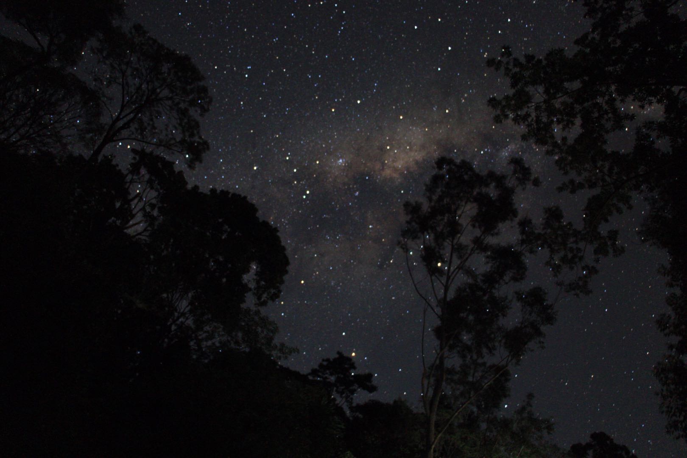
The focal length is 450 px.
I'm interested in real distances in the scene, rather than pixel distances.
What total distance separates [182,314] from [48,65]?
32.0 feet

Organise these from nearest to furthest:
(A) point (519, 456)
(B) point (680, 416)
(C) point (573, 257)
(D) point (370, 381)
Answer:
(B) point (680, 416), (C) point (573, 257), (A) point (519, 456), (D) point (370, 381)

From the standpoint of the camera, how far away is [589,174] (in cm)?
1166

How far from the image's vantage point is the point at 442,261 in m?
19.0

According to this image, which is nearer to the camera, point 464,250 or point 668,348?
point 668,348

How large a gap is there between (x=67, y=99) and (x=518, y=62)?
11.9m

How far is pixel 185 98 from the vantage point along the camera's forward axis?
1476 cm

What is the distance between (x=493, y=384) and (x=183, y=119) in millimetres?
17477

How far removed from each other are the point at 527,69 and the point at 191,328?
575 inches

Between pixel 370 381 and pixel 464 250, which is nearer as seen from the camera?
pixel 464 250

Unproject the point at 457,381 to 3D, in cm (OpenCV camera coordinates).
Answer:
(533, 713, 2098)

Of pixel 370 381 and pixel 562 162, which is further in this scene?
pixel 370 381

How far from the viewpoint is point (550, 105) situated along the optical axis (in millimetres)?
10219

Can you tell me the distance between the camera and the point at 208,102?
49.5ft

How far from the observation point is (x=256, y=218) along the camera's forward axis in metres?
19.0

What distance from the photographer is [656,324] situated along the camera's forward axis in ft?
32.5

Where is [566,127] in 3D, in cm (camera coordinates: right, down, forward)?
(505, -230, 1019)

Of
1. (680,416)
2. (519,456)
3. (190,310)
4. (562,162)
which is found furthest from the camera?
(519,456)

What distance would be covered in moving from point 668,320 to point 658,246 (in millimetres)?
1682

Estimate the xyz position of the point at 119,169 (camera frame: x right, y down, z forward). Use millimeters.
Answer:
(-7405, -1958, 14891)

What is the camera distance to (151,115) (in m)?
14.6

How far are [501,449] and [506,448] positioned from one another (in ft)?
2.69

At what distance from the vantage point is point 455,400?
21.9 metres
